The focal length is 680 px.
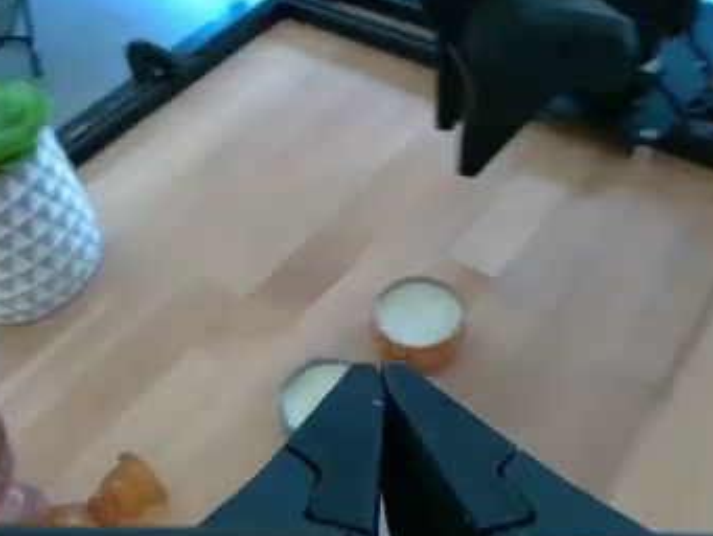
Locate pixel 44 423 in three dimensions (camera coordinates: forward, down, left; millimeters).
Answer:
(450, 107, 215)

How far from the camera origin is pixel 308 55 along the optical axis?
0.709 metres

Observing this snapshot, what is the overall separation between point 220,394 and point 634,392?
26.8 centimetres

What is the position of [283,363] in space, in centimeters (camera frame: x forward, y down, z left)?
(46.8, 6.6, 5.2)

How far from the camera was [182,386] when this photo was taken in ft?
1.516

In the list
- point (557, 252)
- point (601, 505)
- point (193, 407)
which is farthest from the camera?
point (557, 252)

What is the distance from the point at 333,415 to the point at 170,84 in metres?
0.658

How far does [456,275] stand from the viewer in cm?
50.6

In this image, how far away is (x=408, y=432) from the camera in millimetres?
82

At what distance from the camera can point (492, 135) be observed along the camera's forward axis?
34.1 cm

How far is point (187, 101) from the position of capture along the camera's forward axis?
2.216ft

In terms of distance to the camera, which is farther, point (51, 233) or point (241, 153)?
point (241, 153)

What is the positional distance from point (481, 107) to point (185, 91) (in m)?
0.440

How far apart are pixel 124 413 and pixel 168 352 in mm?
53

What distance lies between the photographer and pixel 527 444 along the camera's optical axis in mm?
417

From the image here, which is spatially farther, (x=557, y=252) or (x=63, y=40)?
(x=63, y=40)

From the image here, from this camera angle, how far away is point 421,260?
51.7 centimetres

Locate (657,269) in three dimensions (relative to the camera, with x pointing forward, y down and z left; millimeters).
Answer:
(496, 1, -213)

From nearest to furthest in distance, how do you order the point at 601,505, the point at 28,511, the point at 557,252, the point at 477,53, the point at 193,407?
the point at 601,505
the point at 477,53
the point at 28,511
the point at 193,407
the point at 557,252

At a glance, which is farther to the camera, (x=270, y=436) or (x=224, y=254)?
(x=224, y=254)

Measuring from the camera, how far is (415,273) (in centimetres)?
51.0

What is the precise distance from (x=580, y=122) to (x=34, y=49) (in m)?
2.523

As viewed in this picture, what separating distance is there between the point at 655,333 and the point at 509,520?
1.452ft
